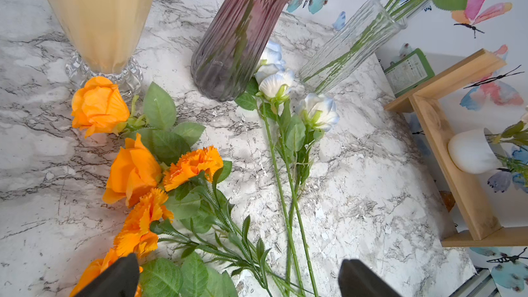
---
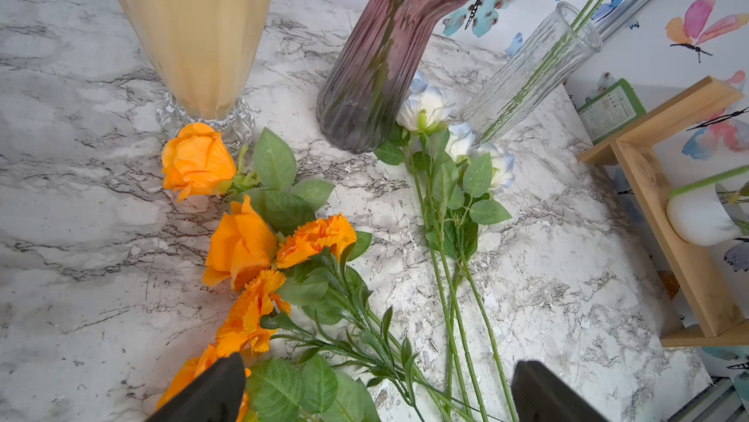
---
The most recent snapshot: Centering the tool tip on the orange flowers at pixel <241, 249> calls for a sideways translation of 11.3 centimeters left.
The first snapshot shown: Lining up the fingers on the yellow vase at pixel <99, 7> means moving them 11.5 centimeters left and 10.2 centimeters up.
